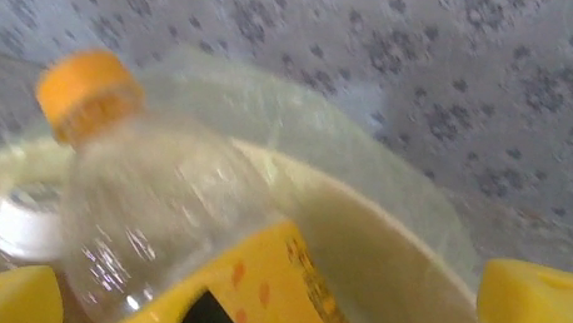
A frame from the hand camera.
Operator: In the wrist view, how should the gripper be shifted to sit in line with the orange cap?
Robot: left: 55 mm; up: 14 mm
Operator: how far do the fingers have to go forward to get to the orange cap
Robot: 74 mm
